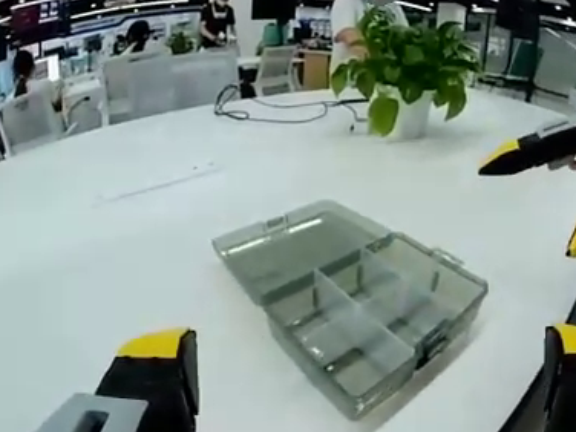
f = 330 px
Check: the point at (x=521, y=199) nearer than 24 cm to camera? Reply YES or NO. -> NO
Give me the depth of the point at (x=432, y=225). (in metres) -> 0.404 m
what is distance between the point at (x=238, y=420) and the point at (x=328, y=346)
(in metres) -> 0.101 m
